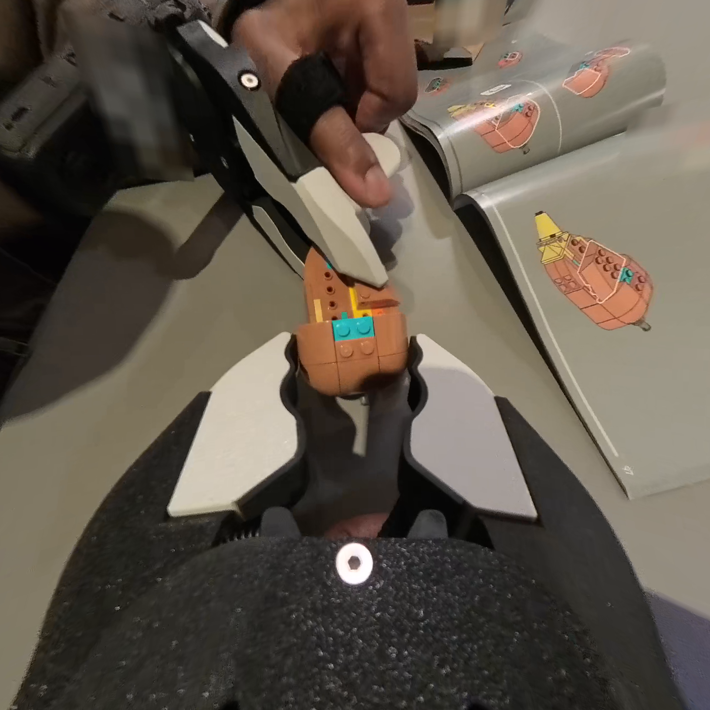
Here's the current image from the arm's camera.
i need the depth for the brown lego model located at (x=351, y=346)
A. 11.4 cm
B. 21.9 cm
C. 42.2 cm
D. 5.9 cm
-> A.
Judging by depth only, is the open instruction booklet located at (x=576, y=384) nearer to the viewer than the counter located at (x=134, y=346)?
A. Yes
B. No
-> A.
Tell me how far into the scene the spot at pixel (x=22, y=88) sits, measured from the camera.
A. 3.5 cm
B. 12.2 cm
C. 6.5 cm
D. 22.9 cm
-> B.
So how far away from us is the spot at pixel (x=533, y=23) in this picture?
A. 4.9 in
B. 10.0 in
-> B.
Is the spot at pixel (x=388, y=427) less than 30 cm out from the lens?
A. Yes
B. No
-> A.
